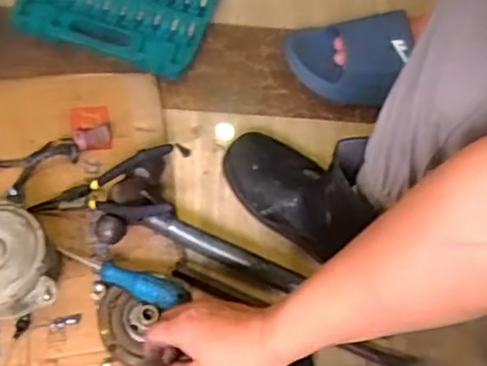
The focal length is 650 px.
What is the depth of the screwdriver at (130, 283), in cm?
67.5
